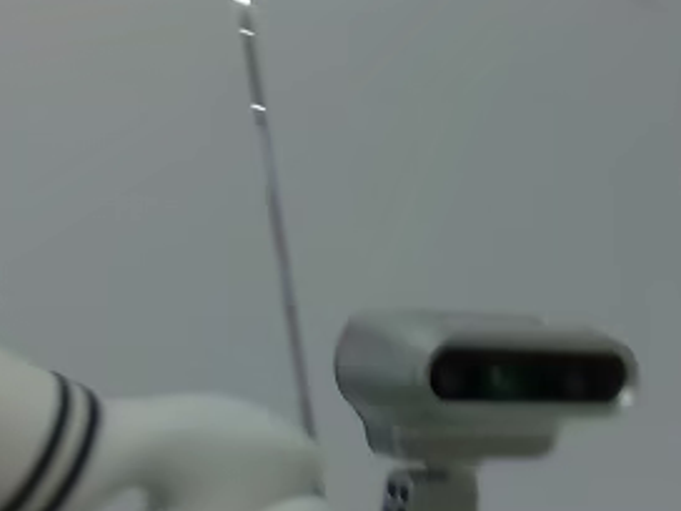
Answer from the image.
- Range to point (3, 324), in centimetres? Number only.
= 87.1
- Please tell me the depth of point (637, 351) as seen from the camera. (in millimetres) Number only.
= 947
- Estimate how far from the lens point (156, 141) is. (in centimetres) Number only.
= 89.0
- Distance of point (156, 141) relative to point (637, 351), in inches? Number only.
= 12.8
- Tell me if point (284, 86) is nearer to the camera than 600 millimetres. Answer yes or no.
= No.
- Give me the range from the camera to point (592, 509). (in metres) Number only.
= 0.939
